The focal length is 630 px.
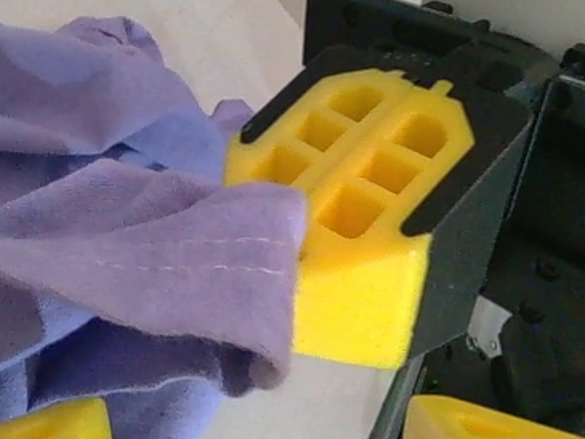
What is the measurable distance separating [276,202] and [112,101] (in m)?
0.201

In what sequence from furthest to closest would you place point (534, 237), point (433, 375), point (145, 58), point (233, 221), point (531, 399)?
point (433, 375) > point (531, 399) > point (145, 58) > point (534, 237) > point (233, 221)

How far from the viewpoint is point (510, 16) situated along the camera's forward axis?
156 mm

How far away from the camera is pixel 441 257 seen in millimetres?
120

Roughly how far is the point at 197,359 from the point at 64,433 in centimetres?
2.8

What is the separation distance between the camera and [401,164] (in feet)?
0.404

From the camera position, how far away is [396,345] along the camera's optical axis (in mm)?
125

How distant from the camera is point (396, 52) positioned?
15.8 cm

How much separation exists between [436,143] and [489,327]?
44.1 cm

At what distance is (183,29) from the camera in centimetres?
51.7

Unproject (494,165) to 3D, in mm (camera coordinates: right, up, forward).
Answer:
(37, 10, 119)

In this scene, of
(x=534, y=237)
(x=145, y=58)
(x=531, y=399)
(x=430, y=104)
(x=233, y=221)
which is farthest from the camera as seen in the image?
(x=531, y=399)

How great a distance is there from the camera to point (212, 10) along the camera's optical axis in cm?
55.9

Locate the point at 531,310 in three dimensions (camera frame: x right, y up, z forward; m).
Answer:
(0.060, -0.023, 0.164)

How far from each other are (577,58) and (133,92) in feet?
0.668

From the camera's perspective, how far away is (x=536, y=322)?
0.165 m

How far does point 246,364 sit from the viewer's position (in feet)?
0.326

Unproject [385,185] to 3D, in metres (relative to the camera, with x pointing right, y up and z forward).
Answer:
(0.018, 0.007, 0.126)

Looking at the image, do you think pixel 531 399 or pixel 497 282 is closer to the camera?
pixel 497 282

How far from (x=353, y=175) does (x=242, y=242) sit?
31 mm

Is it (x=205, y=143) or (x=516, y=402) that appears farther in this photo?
(x=516, y=402)

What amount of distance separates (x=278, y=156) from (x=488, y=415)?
6.8 cm

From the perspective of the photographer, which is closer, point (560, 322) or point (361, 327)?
point (361, 327)
